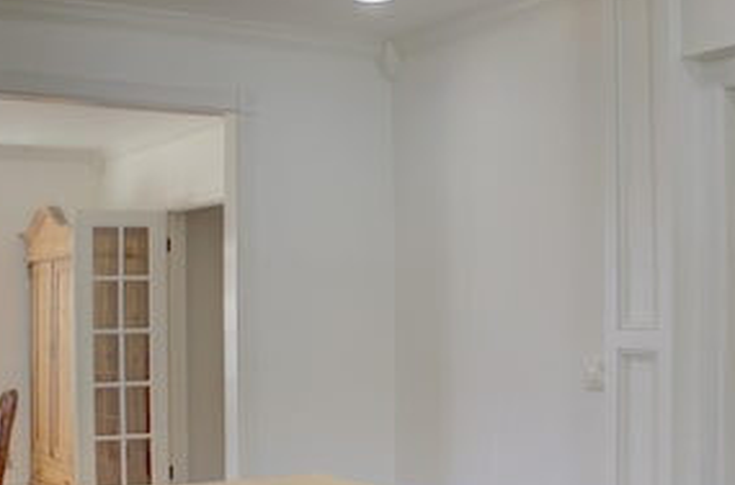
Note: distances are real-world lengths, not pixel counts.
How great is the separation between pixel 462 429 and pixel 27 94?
2237 millimetres

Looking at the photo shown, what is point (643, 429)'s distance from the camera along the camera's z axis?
3.65 m

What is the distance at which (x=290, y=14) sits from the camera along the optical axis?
14.8 feet

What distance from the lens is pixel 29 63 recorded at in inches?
165

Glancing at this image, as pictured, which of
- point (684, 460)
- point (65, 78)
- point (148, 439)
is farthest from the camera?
point (148, 439)

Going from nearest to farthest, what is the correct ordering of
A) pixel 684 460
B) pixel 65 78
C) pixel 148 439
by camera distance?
pixel 684 460 < pixel 65 78 < pixel 148 439

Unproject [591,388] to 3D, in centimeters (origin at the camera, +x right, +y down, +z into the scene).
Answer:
(81, 53, 405)

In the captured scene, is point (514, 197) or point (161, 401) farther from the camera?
point (161, 401)

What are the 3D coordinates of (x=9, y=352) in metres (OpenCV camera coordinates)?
(-2.61, 0.80, 7.74)

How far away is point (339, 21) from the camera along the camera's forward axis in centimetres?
468

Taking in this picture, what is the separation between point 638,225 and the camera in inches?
146

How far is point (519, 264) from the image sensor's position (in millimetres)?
4382

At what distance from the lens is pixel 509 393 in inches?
173

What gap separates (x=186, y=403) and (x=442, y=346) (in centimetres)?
305

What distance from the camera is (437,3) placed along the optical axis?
4.45 meters

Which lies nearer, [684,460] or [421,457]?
[684,460]

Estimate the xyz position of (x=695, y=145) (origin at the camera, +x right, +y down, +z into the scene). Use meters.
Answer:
(1.02, -0.30, 3.62)

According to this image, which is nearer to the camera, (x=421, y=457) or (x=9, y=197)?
(x=421, y=457)

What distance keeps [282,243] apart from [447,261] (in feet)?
2.34

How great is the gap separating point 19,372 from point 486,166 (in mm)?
4586

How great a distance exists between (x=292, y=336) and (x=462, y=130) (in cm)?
114

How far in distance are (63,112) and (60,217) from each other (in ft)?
3.05

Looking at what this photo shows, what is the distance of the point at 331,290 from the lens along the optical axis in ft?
16.0
